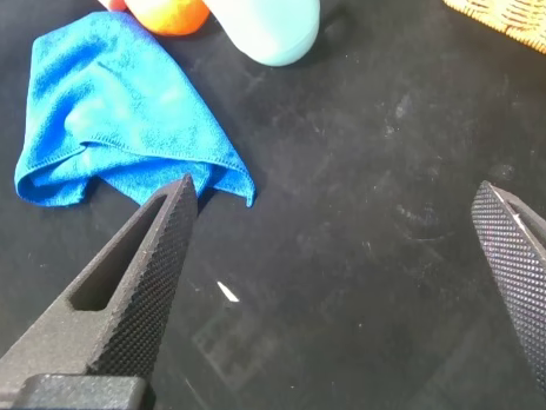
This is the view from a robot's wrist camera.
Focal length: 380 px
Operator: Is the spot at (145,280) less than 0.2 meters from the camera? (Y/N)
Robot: Y
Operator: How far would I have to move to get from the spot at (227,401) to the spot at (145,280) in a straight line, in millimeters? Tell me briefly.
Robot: From the spot at (227,401) to the spot at (145,280) it is 201 millimeters.
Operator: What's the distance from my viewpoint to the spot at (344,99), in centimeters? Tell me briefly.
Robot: The distance between the lens and the spot at (344,99) is 28.4 centimeters.
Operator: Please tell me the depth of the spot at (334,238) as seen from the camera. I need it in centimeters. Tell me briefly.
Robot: Measured from the camera, the spot at (334,238) is 26.1 centimeters away.
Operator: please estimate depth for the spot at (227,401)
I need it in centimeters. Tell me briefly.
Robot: The spot at (227,401) is at a depth of 25.9 centimeters.
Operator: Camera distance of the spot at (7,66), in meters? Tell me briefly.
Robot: From the lens, the spot at (7,66) is about 0.422 meters away.
